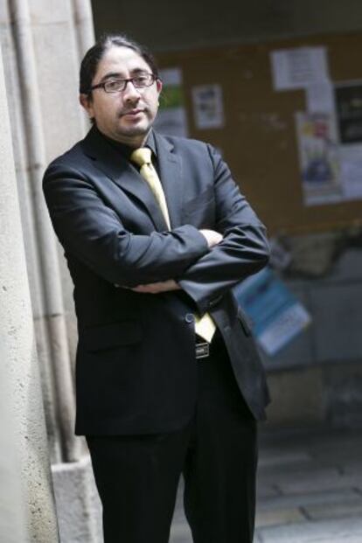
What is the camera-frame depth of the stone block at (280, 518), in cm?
869.5
